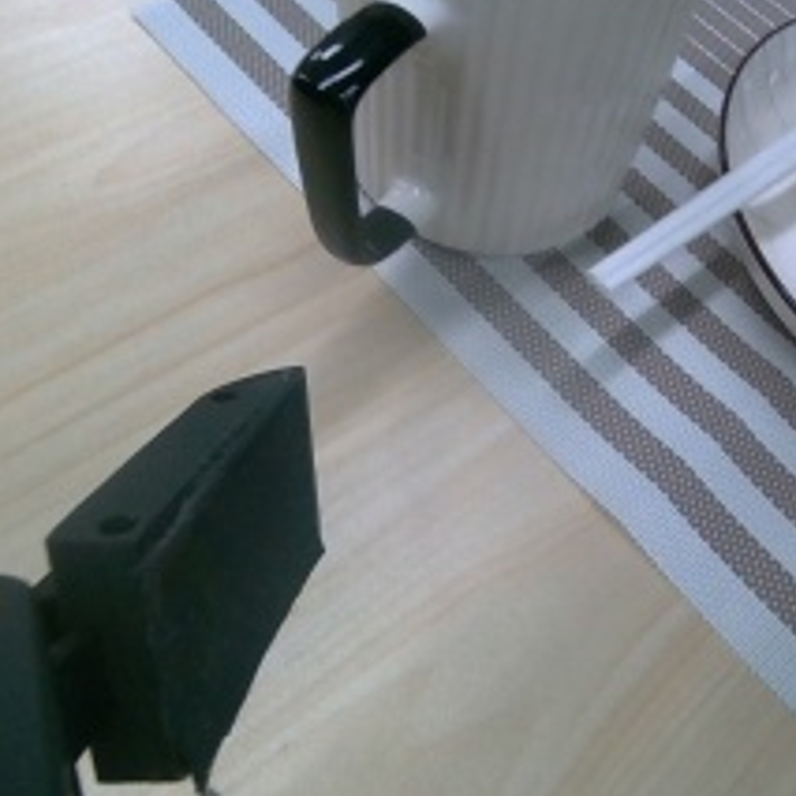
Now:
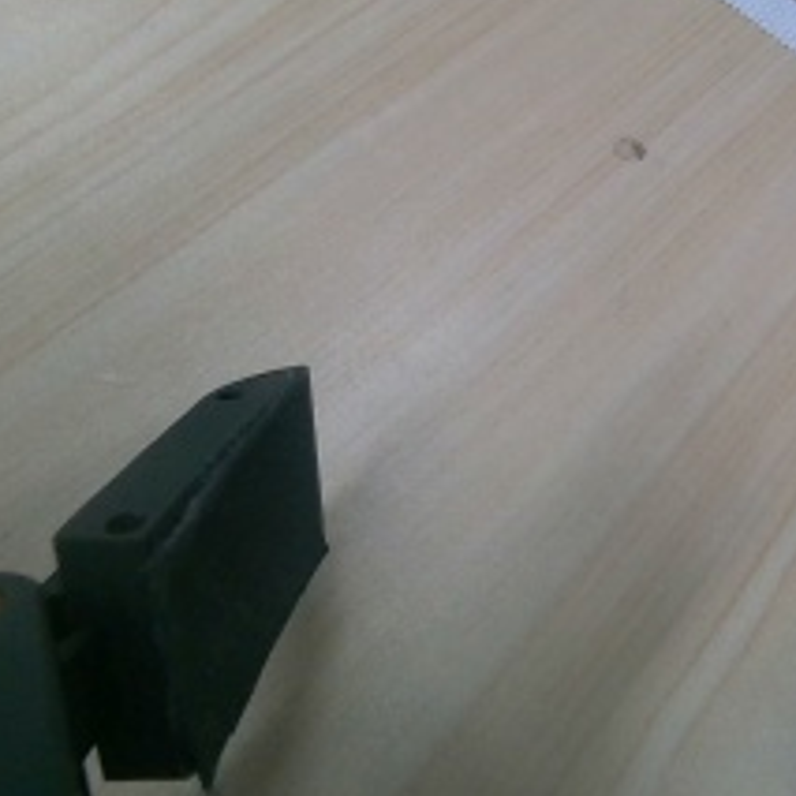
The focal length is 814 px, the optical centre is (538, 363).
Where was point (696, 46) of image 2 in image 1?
out of view
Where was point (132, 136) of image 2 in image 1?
out of view
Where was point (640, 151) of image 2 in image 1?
out of view
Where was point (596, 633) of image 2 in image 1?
out of view
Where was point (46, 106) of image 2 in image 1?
out of view
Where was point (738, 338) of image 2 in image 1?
out of view
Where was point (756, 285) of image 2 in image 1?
out of view
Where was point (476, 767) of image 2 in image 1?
out of view
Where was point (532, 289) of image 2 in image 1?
out of view
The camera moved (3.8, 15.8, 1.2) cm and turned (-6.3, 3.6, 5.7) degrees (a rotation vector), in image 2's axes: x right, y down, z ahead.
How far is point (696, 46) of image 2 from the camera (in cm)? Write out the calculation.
Same point in image 1: out of view, so can't triangulate
Estimated depth ≈ 17.5 cm
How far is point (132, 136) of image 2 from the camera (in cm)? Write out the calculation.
Same point in image 1: out of view, so can't triangulate
Estimated depth ≈ 13.9 cm
